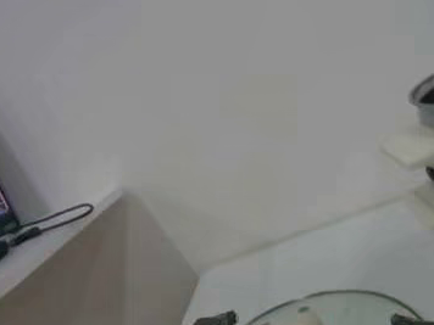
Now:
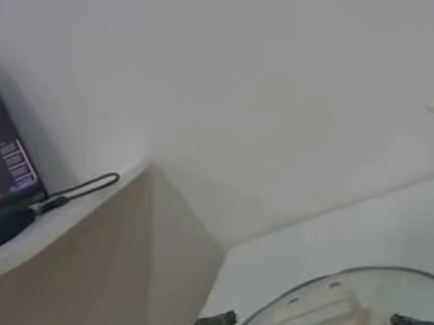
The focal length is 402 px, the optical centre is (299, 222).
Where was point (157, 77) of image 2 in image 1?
[130, 108]
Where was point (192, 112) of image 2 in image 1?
[164, 141]
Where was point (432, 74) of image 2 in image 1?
[392, 106]
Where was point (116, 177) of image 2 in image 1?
[90, 207]
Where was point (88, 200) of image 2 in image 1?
[62, 231]
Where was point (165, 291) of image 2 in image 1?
[139, 315]
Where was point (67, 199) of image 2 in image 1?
[41, 230]
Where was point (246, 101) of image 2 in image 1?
[218, 131]
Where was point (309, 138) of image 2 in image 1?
[278, 165]
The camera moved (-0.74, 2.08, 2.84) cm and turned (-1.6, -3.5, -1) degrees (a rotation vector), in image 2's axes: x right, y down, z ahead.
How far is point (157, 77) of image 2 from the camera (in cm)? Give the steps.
Same point in image 1: (130, 108)
Lens distortion: small
Corrected for the turn = (130, 108) rotated by (1.6, 3.5, 1) degrees = (159, 96)
Disparity in y = 96 - 77 = 19 px
Pixels from centre = 96 - 222 = -126 px
Depth = (focal length * move down - pixels from centre * move ahead) / disparity = (402 * 2.08 - (-126) * 2.84) / 19 = (836.16 - (-357.84)) / 19 = 1194 / 19 = 62.8 cm
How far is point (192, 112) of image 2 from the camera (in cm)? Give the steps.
Same point in image 1: (164, 141)
Lens distortion: small
Corrected for the turn = (164, 141) rotated by (1.6, 3.5, 1) degrees = (192, 129)
Disparity in y = 129 - 112 = 17 px
Pixels from centre = 129 - 222 = -93 px
Depth = (focal length * move down - pixels from centre * move ahead) / disparity = (402 * 2.08 - (-93) * 2.84) / 17 = (836.16 - (-264.12)) / 17 = 1100.28 / 17 = 64.7 cm
